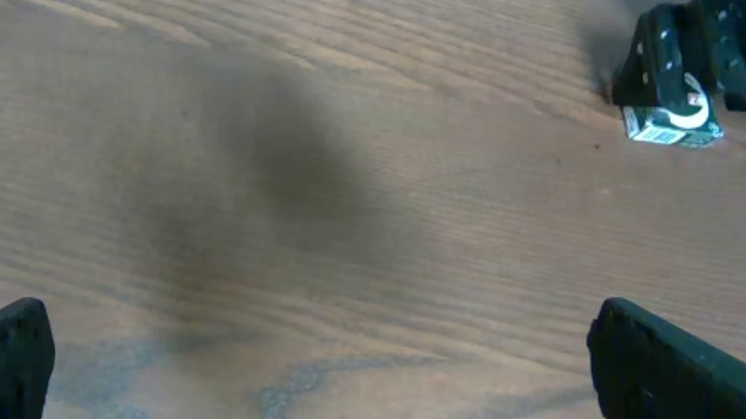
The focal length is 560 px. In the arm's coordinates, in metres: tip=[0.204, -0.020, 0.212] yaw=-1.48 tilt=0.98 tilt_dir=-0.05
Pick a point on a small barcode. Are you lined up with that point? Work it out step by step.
Small barcode: at (666, 136)
Where the gripper would land if lowered vertically: (226, 404)
Error right in the image ≈ 0.306 m
Error up in the image ≈ 0.182 m
Image right, in the arm's axes = (cos(yaw), sin(yaw)) = (cos(-1.48), sin(-1.48)) = (0.091, -0.996)
Image up, in the arm's axes = (-sin(yaw), cos(yaw)) = (0.996, 0.091)
Move = error right × image right + error up × image up = 0.306 × (0.091, -0.996) + 0.182 × (0.996, 0.091) = (0.209, -0.288) m
Target = tip + move = (0.204, -0.020) + (0.209, -0.288) = (0.413, -0.308) m
Distance to move = √(0.209² + (-0.288)²) = 0.356 m
Lined up (within 0.02 m)? 0.356 ≥ 0.02, so no
